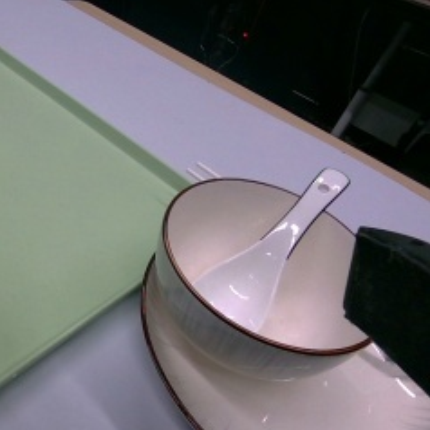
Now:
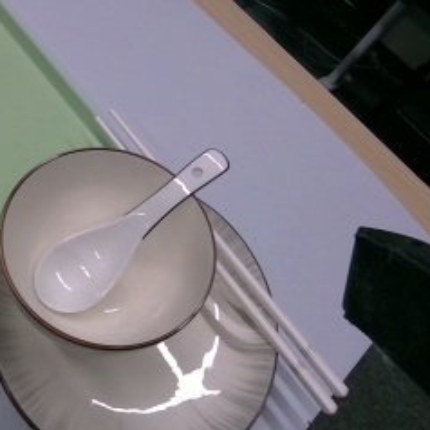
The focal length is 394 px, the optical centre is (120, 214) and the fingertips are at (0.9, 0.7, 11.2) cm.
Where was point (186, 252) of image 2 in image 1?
[325, 274]
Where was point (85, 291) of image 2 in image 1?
[245, 316]
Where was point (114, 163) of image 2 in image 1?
[237, 192]
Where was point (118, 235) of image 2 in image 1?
[263, 258]
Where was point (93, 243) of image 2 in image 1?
[238, 269]
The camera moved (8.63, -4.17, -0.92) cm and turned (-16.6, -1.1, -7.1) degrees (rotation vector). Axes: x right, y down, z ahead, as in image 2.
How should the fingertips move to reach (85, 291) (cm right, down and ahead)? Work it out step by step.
In image 1: (245, 316)
Lens distortion: small
Corrected for the turn = (245, 316) rotated by (16.6, 1.1, 7.1) degrees = (242, 215)
Shift in x = 242 − 85 = 157 px
Pixels from centre = 242 − 120 = 122 px
Depth = (focal length × move right − pixels from centre × move ahead) ÷ shift = (394 × 8.63 − 122 × (-0.92)) ÷ 157 = (3400.22 − (-112.24)) ÷ 157 = 3512.46 ÷ 157 = 22.4 cm
Right of the camera = (x − centre x) × depth ÷ focal length = (85 − 120) × 22.4 ÷ 394 = -2.0 cm
Down from the camera = (y − centre y) × depth ÷ focal length = (291 − 214) × 22.4 ÷ 394 = 4.4 cm
Offset = (right, down, depth) − fingertips = (-2.0, 4.4, 22.4) − (0.9, 0.7, 11.2) = (-2.9, 3.7, 11.2) cm
If I closed now, would that point be between the fingertips? no
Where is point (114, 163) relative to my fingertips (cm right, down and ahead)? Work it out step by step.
In image 1: (237, 192)
Lens distortion: small
Corrected for the turn = (237, 192) rotated by (16.6, 1.1, 7.1) degrees = (261, 89)
Shift in x = 261 − 114 = 147 px
Pixels from centre = 261 − 120 = 141 px
Depth = (focal length × move right − pixels from centre × move ahead) ÷ shift = (394 × 8.63 − 141 × (-0.92)) ÷ 147 = (3400.22 − (-129.72)) ÷ 147 = 3529.94 ÷ 147 = 24.0 cm
Right of the camera = (x − centre x) × depth ÷ focal length = (114 − 120) × 24.0 ÷ 394 = -0.4 cm
Down from the camera = (y − centre y) × depth ÷ focal length = (163 − 214) × 24.0 ÷ 394 = -3.1 cm
Offset = (right, down, depth) − fingertips = (-0.4, -3.1, 24.0) − (0.9, 0.7, 11.2) = (-1.3, -3.8, 12.8) cm
If I closed now, would that point be between the fingertips? no
